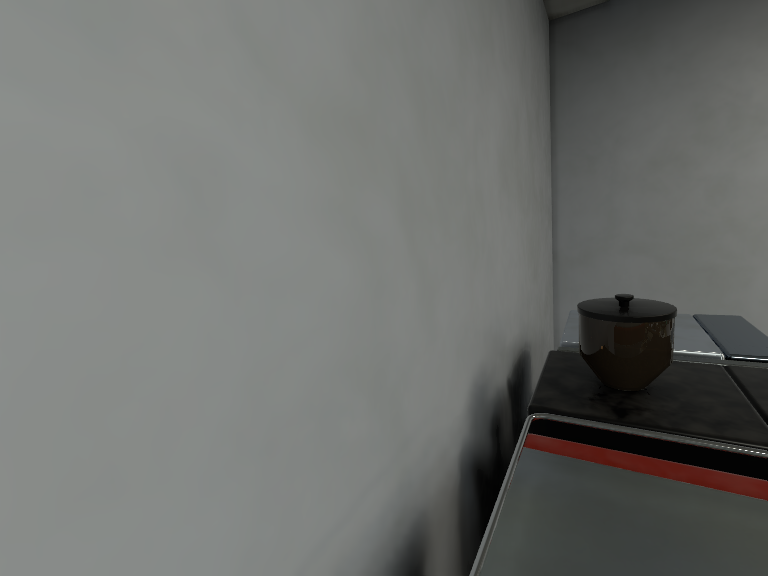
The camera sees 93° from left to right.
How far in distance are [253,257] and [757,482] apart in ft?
1.926

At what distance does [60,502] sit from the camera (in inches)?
7.77

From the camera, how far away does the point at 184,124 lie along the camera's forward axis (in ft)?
0.835

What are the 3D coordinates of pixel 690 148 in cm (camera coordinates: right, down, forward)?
(148.0, -67.3, 175.1)

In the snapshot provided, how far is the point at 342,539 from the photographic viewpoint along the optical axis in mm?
414

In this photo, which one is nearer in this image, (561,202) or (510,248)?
(510,248)

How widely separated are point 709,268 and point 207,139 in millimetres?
2319

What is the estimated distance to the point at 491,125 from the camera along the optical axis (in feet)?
3.136

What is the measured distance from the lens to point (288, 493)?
341 millimetres

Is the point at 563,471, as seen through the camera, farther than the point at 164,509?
Yes

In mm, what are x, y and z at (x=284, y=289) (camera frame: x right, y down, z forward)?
(-92, 1, 336)

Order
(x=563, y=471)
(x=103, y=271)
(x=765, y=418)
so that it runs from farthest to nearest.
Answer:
(x=765, y=418)
(x=563, y=471)
(x=103, y=271)

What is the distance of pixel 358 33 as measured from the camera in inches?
17.11

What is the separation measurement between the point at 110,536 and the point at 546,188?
2080 millimetres

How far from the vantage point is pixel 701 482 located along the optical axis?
1.353 feet

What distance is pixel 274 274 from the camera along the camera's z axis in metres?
0.325

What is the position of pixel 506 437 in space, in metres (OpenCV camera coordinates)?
(0.382, 0.466, 1.130)

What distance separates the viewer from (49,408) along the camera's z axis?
7.60 inches

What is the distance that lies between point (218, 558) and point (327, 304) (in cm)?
23.0

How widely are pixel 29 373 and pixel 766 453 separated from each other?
0.622 m

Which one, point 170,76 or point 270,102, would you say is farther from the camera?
point 270,102

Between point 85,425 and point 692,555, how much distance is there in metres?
0.489

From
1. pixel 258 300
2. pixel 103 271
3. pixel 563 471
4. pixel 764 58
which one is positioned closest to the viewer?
pixel 103 271
